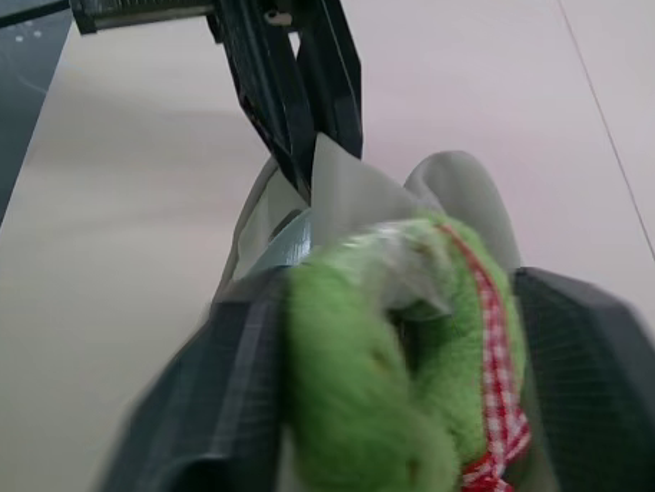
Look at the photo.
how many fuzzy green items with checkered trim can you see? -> There is one.
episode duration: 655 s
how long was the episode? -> 655 s
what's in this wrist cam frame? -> A blurry close-up of a fuzzy green item with red-and-white checkered trim between dark gripper fingers, with a grey-white item and another black gripper-like tool behind it over a pale surface.
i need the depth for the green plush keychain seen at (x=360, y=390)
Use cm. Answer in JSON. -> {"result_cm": 7.7}
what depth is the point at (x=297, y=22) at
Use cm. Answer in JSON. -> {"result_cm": 17.4}
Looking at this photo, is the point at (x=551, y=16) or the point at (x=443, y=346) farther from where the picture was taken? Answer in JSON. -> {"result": "point at (x=551, y=16)"}
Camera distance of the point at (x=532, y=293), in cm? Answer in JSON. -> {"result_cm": 8.1}
